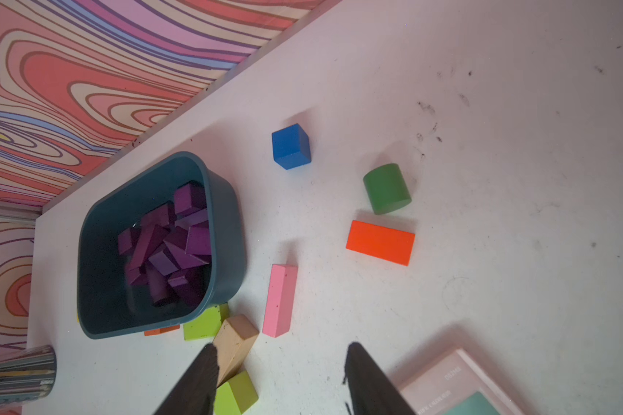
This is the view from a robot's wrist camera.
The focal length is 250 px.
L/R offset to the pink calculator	right 5.0 inches
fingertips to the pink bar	5.2 inches
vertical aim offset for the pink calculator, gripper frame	down 3.3 inches
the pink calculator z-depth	6.4 inches
